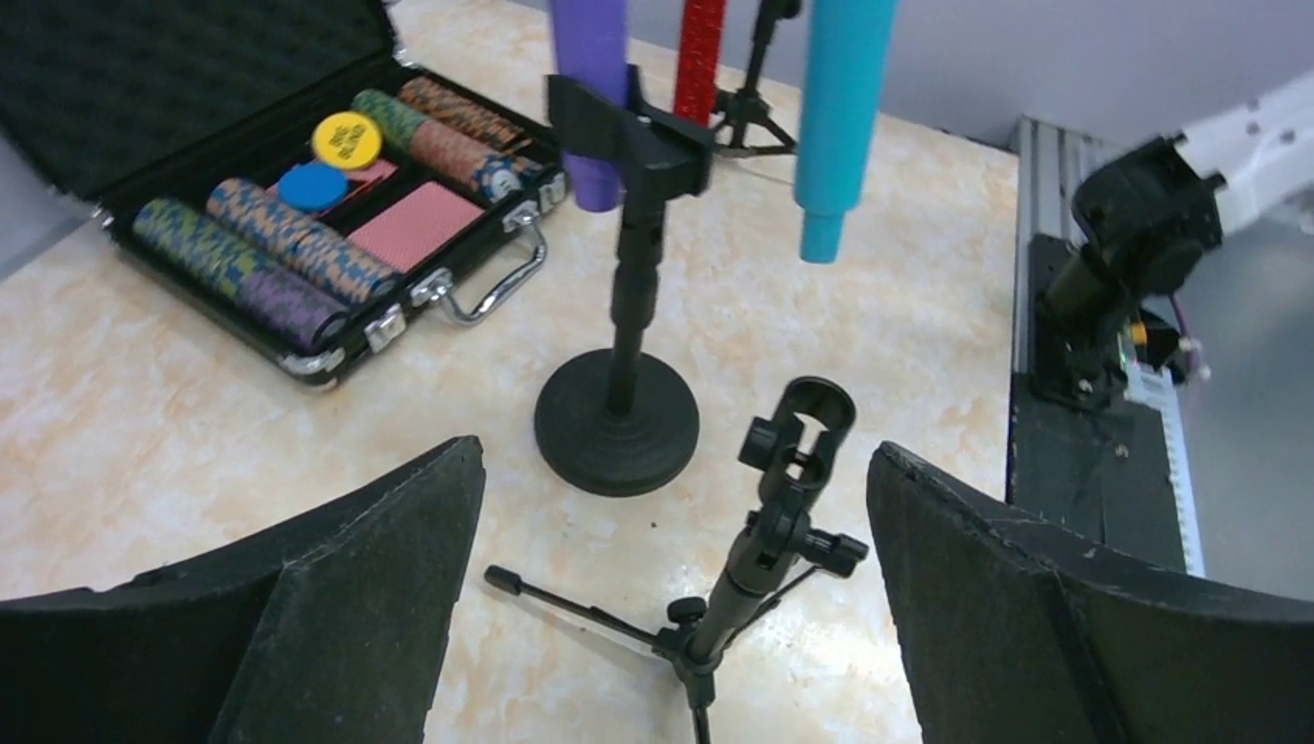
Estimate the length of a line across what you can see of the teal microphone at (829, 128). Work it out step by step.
True span ≈ 3.1 cm
Opposite edges: (800, 126), (873, 133)
Span in the image = √((873 - 800)² + (133 - 126)²) = 73 px
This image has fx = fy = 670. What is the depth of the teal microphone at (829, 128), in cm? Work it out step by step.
Distance = focal length · true span / span in the image = 670 · 3.1 / 73 = 28.5 cm
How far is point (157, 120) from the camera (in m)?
0.483
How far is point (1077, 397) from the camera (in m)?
0.505
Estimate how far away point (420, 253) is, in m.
0.493
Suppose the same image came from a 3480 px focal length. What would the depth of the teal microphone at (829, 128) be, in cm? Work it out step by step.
Distance = focal length · true span / span in the image = 3480 · 3.1 / 73 = 147.8 cm
